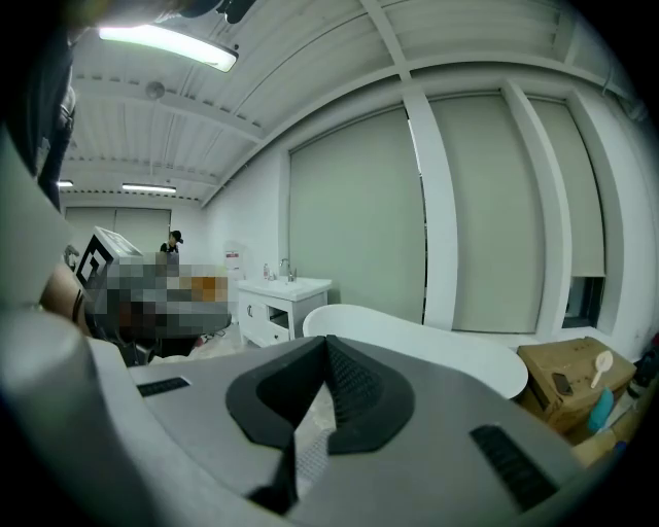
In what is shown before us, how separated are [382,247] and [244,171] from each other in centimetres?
273.8

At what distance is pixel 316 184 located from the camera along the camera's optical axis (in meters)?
1.667

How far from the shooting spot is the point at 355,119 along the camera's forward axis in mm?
1322

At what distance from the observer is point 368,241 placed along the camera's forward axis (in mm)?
1366

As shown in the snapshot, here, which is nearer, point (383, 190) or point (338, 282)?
point (383, 190)

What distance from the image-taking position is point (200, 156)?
6.481ft

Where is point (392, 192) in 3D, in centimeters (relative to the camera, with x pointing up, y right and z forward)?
(58.6, 53.8, 121.4)

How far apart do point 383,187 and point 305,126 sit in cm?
129.5

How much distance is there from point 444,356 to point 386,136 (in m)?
1.857

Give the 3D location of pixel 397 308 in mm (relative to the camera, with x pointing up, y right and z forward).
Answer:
(-402, 583, 1238)

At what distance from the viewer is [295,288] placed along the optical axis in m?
1.261

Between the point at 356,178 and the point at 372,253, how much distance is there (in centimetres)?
74.7

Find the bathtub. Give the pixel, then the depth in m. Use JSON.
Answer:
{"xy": [432, 345], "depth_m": 0.847}

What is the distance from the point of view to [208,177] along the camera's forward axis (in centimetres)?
263.9

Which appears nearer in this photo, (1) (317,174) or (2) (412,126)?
(2) (412,126)

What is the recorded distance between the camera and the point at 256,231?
2.107 metres

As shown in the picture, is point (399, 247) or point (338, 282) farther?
point (338, 282)

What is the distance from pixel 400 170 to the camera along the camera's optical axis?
3.804 feet
